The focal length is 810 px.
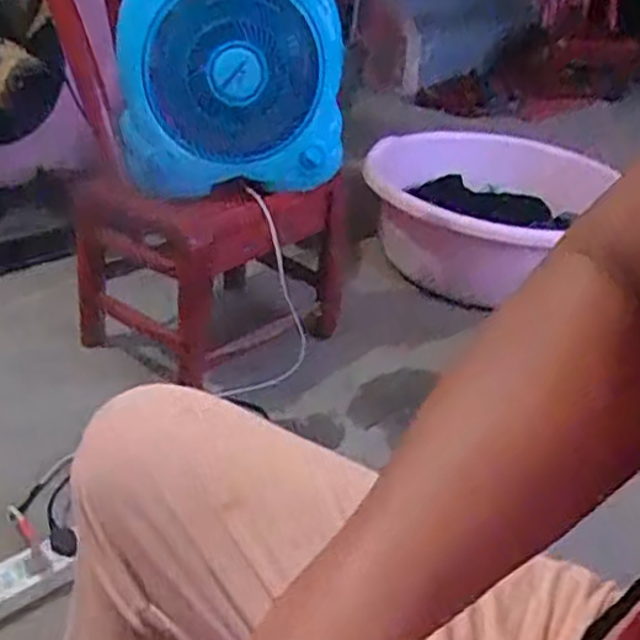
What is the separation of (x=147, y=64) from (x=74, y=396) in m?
0.535

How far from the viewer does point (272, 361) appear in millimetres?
1366

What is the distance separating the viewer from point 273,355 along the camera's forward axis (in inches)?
53.90

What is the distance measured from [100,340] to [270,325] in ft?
1.026

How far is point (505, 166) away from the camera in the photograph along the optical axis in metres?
2.068

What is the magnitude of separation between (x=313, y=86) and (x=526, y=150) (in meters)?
0.894

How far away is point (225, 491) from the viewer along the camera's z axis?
484 millimetres

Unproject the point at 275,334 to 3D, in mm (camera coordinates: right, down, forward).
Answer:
(-77, 24, 1383)

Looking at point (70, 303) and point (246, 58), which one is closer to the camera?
point (246, 58)

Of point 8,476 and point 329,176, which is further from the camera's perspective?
point 329,176

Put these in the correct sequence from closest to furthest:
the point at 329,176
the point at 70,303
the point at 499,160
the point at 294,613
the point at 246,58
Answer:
the point at 294,613 < the point at 246,58 < the point at 329,176 < the point at 70,303 < the point at 499,160

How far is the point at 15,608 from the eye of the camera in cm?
91.0

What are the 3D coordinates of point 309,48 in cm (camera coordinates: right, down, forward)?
(-1.8, -44.7, 133.8)

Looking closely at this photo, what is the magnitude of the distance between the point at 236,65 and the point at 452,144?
813 mm

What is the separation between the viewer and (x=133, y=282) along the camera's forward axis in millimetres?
1400

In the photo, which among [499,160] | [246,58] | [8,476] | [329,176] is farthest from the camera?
[499,160]

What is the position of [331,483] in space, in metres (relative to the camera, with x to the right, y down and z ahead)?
(0.007, 0.098, 0.486)

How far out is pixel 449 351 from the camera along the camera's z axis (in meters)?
1.466

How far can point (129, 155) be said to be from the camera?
1.207 meters

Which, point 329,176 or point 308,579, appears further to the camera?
point 329,176

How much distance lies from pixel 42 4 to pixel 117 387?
78.5cm

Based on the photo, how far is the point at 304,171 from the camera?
135.1 cm

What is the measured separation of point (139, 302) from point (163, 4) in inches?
19.64
